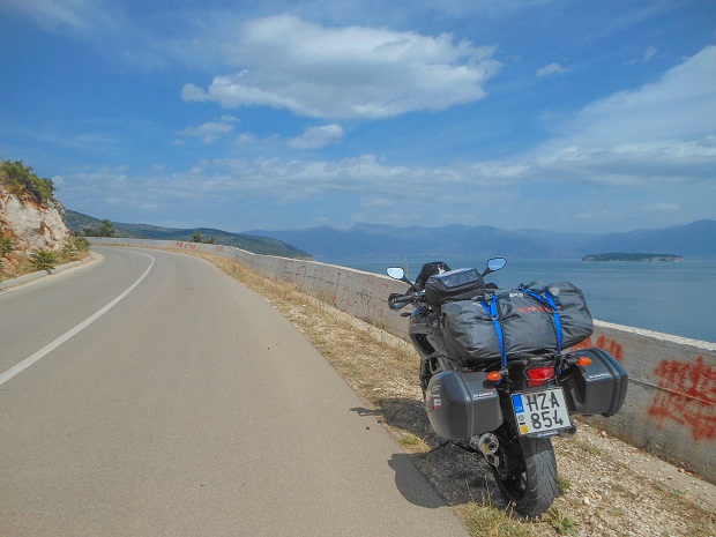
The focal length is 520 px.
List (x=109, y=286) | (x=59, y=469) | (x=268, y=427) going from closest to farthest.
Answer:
(x=59, y=469) < (x=268, y=427) < (x=109, y=286)

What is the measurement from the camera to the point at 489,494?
357cm

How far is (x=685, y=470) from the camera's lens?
4043 millimetres

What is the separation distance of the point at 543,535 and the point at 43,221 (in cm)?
3041

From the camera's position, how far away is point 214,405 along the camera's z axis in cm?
534

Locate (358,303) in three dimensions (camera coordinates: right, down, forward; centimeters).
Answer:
(1, 80, 1188)

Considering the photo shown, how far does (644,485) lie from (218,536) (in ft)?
9.97

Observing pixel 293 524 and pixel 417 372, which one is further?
pixel 417 372

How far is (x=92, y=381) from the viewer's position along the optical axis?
6.08m

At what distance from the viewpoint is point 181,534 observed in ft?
9.91

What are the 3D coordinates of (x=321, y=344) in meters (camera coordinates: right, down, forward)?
(-0.62, 1.30, 8.77)

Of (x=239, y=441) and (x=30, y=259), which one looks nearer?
(x=239, y=441)

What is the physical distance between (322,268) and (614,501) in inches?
476

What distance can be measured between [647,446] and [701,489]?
0.65 m

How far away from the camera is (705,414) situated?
3.92 m

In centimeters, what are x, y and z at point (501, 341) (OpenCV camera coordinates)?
(91, 46, 327)

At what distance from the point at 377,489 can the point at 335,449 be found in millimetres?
745

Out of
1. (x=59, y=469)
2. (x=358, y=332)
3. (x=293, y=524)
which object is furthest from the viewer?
(x=358, y=332)

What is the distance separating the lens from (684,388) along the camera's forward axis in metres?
4.09

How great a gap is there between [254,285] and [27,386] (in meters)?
13.7

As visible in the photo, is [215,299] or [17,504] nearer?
[17,504]

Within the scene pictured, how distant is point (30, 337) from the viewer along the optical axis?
28.1 feet

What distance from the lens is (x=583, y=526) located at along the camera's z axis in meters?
3.26
